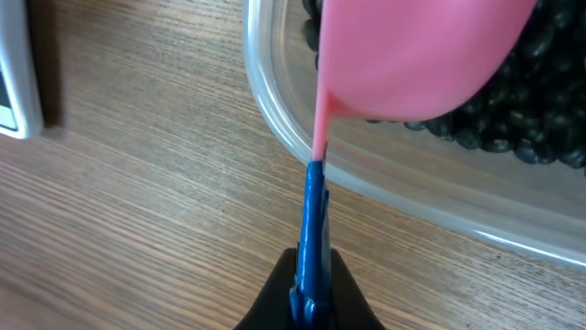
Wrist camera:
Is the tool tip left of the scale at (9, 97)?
no

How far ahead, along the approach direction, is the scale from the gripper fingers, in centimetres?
12.2 cm

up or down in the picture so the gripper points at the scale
up

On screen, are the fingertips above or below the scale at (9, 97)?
below

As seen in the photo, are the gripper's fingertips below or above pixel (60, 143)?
below

